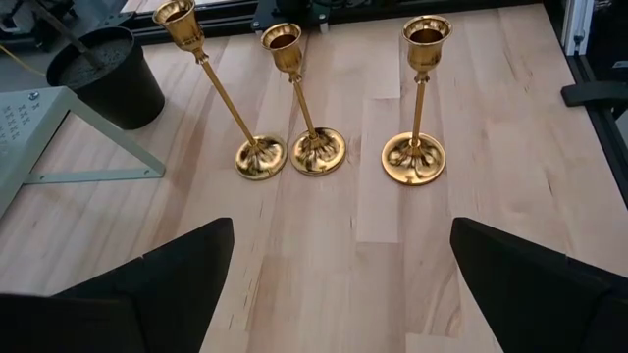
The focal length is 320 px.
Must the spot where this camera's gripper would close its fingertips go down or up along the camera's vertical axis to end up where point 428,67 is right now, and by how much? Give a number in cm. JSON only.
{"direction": "up", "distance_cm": 10.1}

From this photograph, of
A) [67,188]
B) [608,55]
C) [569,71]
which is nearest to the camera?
[569,71]

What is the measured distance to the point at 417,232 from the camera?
308mm

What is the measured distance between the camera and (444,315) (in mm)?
268

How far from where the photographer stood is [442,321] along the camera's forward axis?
0.873ft

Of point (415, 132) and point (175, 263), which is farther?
point (415, 132)

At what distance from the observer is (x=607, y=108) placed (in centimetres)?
33.7

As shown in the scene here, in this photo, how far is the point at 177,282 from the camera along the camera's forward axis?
0.071 meters

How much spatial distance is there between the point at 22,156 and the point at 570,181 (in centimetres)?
48.1

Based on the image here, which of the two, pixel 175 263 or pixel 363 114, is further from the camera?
pixel 363 114

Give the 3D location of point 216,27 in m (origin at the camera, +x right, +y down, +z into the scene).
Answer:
(-0.170, -0.257, 0.536)

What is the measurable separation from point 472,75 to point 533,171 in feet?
0.486

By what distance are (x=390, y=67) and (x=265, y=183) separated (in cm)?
23.2

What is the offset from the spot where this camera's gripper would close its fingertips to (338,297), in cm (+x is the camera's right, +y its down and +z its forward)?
(1.0, 9.0, 18.2)

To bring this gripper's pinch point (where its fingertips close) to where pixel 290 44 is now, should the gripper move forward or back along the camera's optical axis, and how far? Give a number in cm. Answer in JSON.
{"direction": "forward", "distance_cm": 12.7}

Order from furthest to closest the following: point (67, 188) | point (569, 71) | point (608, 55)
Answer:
point (608, 55) → point (67, 188) → point (569, 71)

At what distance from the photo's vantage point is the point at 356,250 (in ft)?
1.019

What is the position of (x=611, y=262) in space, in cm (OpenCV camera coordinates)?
(24.8, 7.0, 26.5)

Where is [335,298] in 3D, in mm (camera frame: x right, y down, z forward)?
(17, 110, 292)

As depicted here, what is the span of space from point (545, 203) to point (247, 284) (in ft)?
0.976

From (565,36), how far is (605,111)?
4.69 inches

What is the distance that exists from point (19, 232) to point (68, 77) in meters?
0.210

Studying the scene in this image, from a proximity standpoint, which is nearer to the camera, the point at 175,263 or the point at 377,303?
the point at 175,263

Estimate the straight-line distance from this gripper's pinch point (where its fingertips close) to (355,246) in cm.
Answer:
21.1

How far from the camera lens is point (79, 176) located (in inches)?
17.17

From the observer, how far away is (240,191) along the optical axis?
0.373 meters

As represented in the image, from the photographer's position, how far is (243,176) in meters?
0.380
